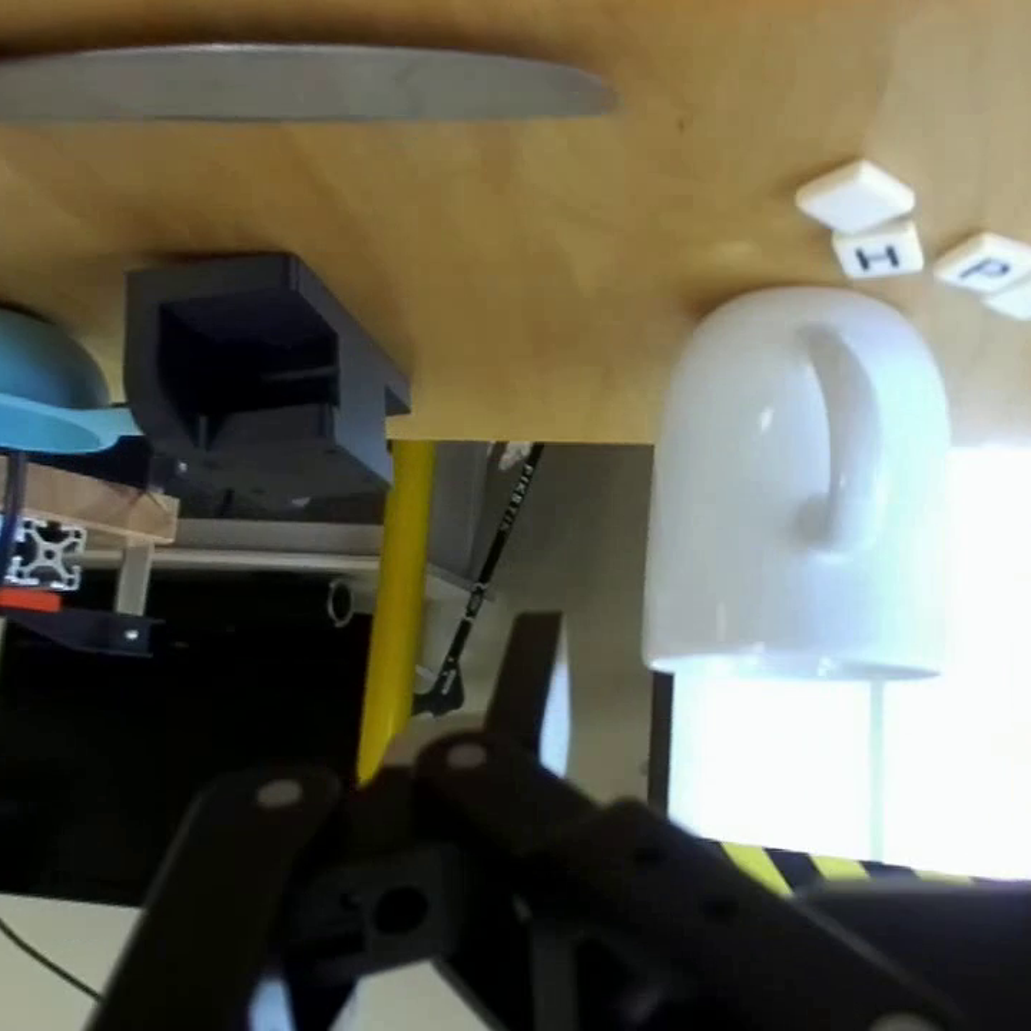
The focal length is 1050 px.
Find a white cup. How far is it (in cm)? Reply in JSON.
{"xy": [796, 524], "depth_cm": 25.0}
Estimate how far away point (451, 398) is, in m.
0.38
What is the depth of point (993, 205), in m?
0.23
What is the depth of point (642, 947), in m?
0.08
